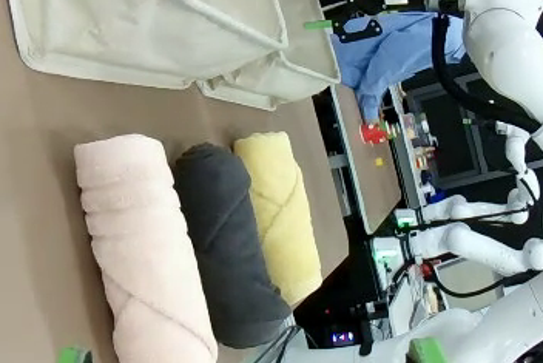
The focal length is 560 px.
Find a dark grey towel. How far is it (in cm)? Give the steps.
Position in the image: (249, 309)
Opposite edges: (204, 143), (257, 343)
Span in pixels = sqrt((257 - 204)^2 + (343 - 143)^2) = 207 px
Real span: about 20.6 cm
Depth = focal length * real span / span in pixels = 560 * 20.6 / 207 = 55.7 cm
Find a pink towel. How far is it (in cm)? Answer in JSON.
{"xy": [142, 247], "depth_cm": 40.1}
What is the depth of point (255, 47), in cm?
53.7
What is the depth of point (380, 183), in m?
2.347
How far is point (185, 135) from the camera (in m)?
0.628
